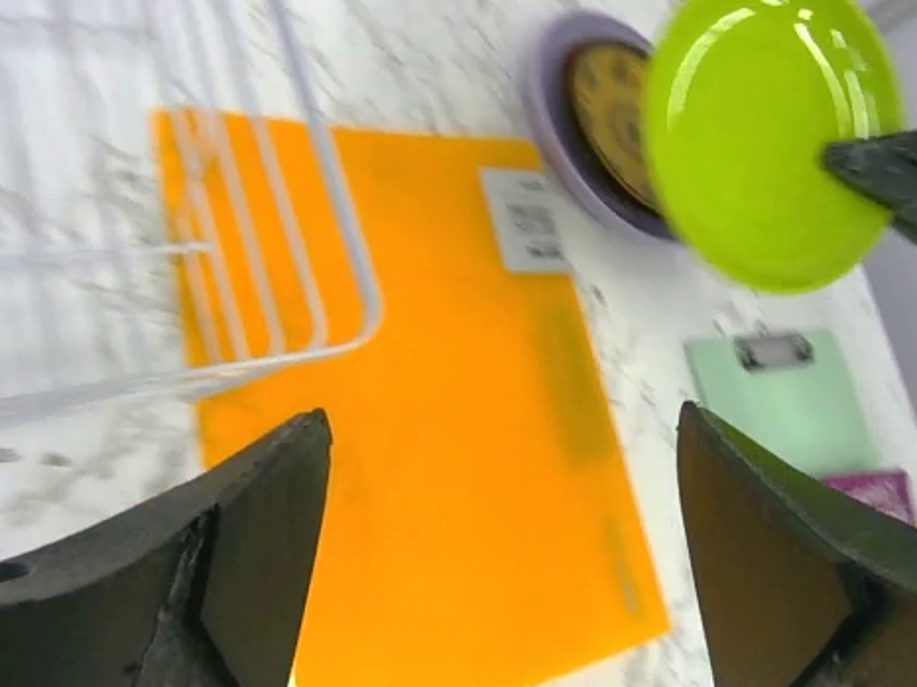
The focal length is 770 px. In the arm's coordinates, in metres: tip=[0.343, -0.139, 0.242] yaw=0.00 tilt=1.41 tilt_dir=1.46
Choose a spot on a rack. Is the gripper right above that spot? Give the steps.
Rack: at (58, 0)
Going straight down, the gripper lands at: (195, 594)
Gap right in the picture ≈ -0.117 m
Gap up in the picture ≈ 0.259 m
Picture right, in the arm's axes = (cos(yaw), sin(yaw)) = (cos(0.00), sin(0.00)) = (1.000, 0.000)
Picture up, in the arm's axes = (-sin(yaw), cos(yaw)) = (0.000, 1.000)
Move = gap right * picture right + gap up * picture up = -0.117 * (1.000, 0.000) + 0.259 * (0.000, 1.000) = (-0.117, 0.259) m
New position = tip + move = (0.343, -0.139) + (-0.117, 0.259) = (0.226, 0.120) m
Length of the move = sqrt((-0.117)^2 + 0.259^2) = 0.284 m
Lined up (within 0.02 m)? 0.284 >= 0.02, so no
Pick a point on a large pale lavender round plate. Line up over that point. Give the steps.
Large pale lavender round plate: at (583, 174)
Going straight down, the gripper lands at: (195, 594)
Gap right in the picture ≈ 0.195 m
Gap up in the picture ≈ 0.286 m
Picture right, in the arm's axes = (cos(yaw), sin(yaw)) = (cos(0.00), sin(0.00)) = (1.000, 0.000)
Picture up, in the arm's axes = (-sin(yaw), cos(yaw)) = (0.000, 1.000)
Move = gap right * picture right + gap up * picture up = 0.195 * (1.000, 0.000) + 0.286 * (0.000, 1.000) = (0.195, 0.286) m
New position = tip + move = (0.343, -0.139) + (0.195, 0.286) = (0.538, 0.147) m
Length of the move = sqrt(0.195^2 + 0.286^2) = 0.346 m
Lined up to begin with (within 0.02 m)? 0.346 >= 0.02, so no
